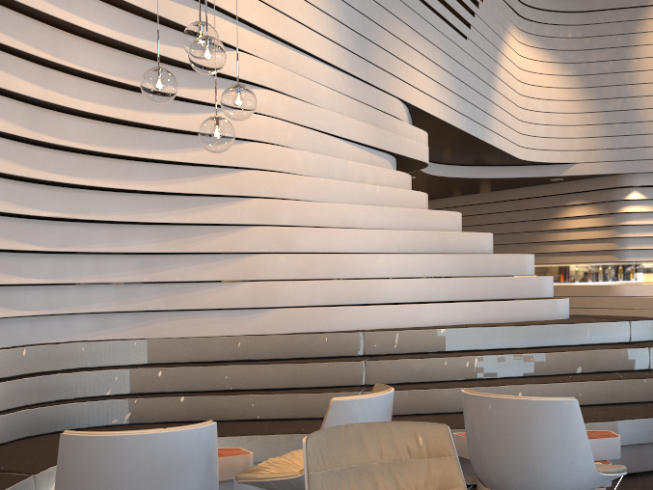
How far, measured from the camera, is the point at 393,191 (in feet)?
22.2

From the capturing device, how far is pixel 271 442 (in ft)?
15.9

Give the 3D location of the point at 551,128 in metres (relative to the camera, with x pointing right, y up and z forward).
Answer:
(3.23, 1.66, 12.50)

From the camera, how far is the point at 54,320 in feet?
16.5

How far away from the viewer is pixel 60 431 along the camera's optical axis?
4.95 m

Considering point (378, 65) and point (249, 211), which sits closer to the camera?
point (249, 211)

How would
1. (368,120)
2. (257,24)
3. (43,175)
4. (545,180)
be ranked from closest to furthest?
(43,175)
(257,24)
(368,120)
(545,180)

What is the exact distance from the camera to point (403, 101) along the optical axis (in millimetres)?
8002

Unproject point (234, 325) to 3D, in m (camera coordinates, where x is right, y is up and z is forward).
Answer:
(-0.60, -0.52, 5.49)

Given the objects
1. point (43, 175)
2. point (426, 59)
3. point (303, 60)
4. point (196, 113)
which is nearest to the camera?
point (43, 175)

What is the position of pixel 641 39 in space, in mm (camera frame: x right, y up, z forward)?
(4463, 2902, 12457)

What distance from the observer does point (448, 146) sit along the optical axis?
35.2 feet

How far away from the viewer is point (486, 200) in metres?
14.9

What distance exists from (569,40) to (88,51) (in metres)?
9.67

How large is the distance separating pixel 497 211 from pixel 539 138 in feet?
8.32

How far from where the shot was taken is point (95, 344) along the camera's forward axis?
17.0 feet

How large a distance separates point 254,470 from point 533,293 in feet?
11.6

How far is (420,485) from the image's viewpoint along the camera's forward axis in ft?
9.39

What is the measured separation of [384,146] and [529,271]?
1.59 meters

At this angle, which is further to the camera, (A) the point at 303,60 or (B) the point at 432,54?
(B) the point at 432,54

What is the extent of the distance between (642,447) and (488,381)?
3.40 feet

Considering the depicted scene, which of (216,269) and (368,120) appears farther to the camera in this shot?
(368,120)

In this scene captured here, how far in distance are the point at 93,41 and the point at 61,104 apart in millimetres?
389
